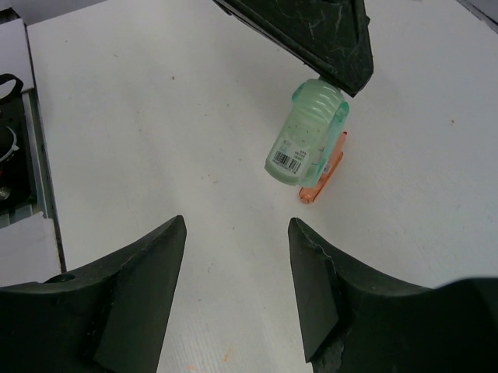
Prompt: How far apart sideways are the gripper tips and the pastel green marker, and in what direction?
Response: Right: 3.4 centimeters.

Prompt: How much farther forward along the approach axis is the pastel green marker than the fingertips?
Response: 2.4 centimeters.

